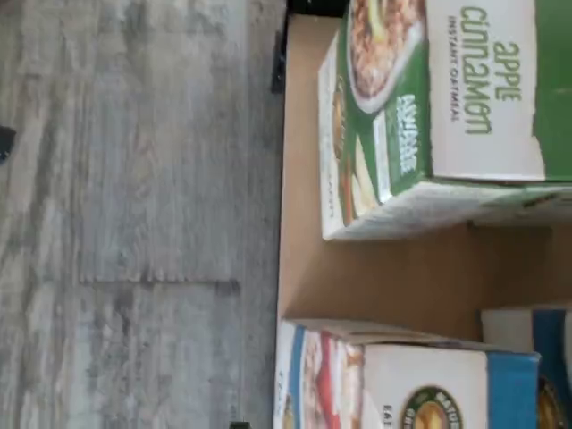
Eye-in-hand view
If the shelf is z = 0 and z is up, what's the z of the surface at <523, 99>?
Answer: around 20.0 cm
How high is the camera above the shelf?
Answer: around 37.6 cm
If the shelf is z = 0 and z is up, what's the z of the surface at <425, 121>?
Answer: around 20.1 cm
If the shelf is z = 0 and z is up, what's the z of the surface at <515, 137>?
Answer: around 20.0 cm
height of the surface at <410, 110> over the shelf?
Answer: around 19.5 cm
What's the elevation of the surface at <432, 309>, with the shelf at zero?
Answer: around 0.0 cm
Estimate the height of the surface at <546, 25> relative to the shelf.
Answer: around 20.1 cm
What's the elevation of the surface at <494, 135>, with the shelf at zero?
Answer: around 20.1 cm
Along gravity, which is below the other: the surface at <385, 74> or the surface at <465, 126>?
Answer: the surface at <385, 74>
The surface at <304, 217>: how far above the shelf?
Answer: around 0.0 cm
